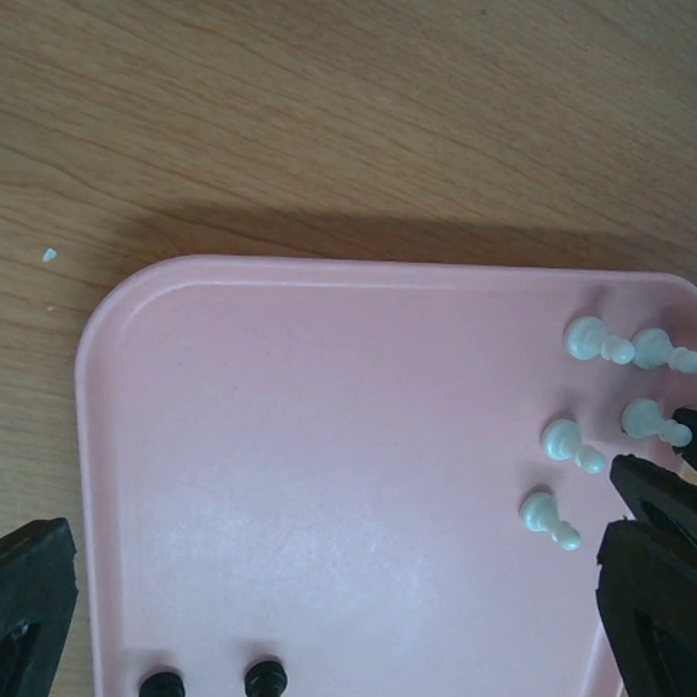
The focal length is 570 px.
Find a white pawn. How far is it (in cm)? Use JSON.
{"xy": [539, 516], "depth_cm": 22.0}
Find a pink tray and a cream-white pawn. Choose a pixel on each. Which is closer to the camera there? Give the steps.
Pink tray: pixel (311, 450), depth ≈ 18.9 cm
Cream-white pawn: pixel (562, 439), depth ≈ 21.1 cm
Depths: 18.9 < 21.1
Closer to the camera: pink tray
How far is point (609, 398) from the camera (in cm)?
21.8
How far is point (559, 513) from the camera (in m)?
0.229
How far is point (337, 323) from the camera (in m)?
0.178
